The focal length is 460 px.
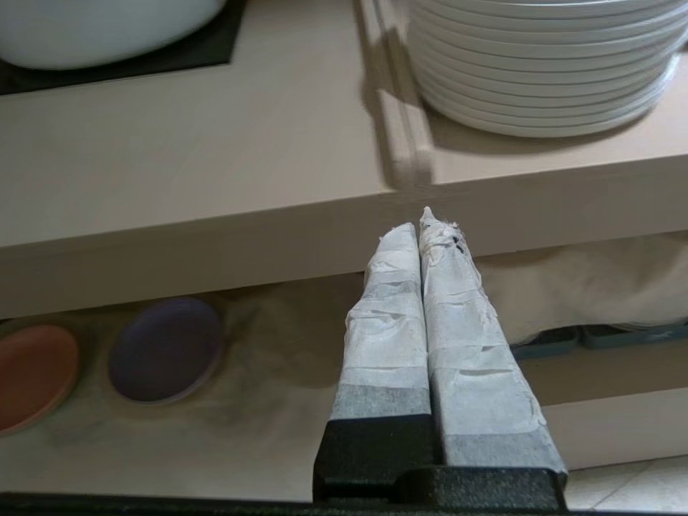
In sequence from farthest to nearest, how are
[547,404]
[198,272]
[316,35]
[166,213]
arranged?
[547,404] > [316,35] > [198,272] > [166,213]

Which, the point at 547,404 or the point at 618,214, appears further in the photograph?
the point at 547,404

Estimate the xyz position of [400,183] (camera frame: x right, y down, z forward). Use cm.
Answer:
(4.3, -5.6, 34.7)

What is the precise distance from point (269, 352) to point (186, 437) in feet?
0.563

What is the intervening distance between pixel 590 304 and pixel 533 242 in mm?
308

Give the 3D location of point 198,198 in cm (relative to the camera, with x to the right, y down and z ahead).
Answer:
(-11.5, -4.7, 37.5)

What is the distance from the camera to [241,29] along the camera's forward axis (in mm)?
605

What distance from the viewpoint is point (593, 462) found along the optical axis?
0.912 meters

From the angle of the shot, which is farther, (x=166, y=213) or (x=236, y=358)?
(x=236, y=358)

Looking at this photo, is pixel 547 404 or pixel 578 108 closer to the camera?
pixel 578 108

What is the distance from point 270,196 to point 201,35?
1.149 ft

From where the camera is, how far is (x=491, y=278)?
0.605m

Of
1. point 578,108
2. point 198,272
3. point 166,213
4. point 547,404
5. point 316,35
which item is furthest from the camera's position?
point 547,404

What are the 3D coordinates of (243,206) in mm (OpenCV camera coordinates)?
(-77, -39, 361)

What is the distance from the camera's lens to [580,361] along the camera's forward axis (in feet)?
2.412

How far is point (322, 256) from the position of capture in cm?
40.3

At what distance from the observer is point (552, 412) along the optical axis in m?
0.713

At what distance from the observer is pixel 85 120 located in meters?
0.492

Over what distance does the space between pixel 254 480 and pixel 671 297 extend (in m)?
0.677

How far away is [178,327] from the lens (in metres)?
0.808

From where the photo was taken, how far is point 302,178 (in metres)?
0.374

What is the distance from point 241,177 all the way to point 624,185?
1.013 feet

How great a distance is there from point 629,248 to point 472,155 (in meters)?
0.368
